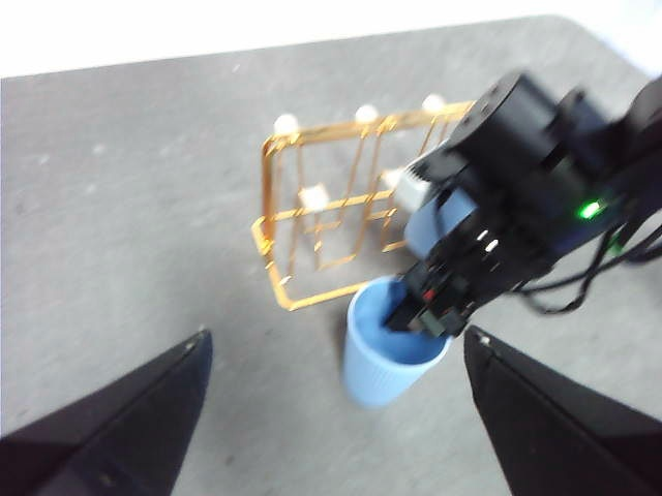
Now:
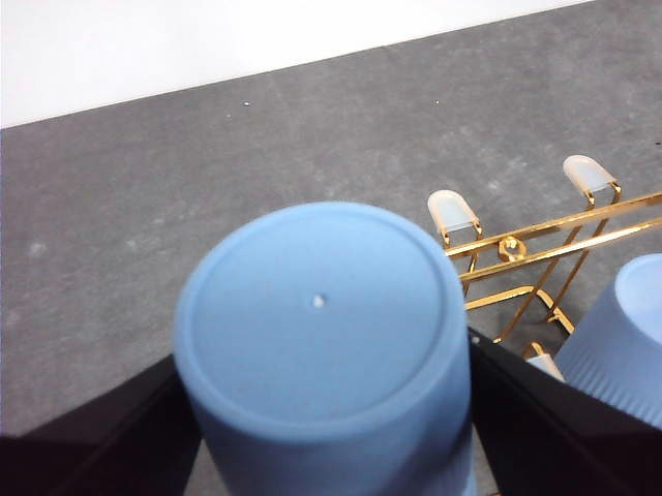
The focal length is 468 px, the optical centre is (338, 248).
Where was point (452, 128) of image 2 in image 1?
[377, 97]
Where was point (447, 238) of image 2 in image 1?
[363, 128]
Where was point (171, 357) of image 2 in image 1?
on the gripper
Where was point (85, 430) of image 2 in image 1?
on the gripper
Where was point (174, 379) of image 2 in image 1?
on the gripper
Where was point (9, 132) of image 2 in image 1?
[58, 74]
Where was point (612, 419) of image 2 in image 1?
on the gripper
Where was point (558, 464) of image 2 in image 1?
on the gripper
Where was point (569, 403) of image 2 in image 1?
on the gripper
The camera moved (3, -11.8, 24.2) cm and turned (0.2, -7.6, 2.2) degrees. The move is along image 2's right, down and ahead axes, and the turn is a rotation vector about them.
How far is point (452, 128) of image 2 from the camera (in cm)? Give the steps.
Match in image 1: (377, 97)
Lens distortion: small
Corrected for the turn = (377, 97) rotated by (-0.2, 7.6, -2.2) degrees = (435, 93)
Parallax in y = 93 - 128 = -35 px
Pixels from centre = 93 - 248 = -155 px
Depth = (focal length * move down - pixels from centre * move ahead) / parallax = (468 * (-11.8) - (-155) * 24.2) / (-35) = (-5522.4 - (-3751)) / (-35) = -1771.4 / (-35) = 50.6 cm
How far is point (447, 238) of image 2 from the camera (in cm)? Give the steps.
Match in image 1: (363, 128)
Lens distortion: small
Corrected for the turn = (363, 128) rotated by (-0.2, 7.6, -2.2) degrees = (421, 126)
Parallax in y = 126 - 238 = -112 px
Pixels from centre = 126 - 248 = -122 px
Depth = (focal length * move down - pixels from centre * move ahead) / parallax = (468 * (-11.8) - (-122) * 24.2) / (-112) = (-5522.4 - (-2952.4)) / (-112) = -2570 / (-112) = 22.9 cm
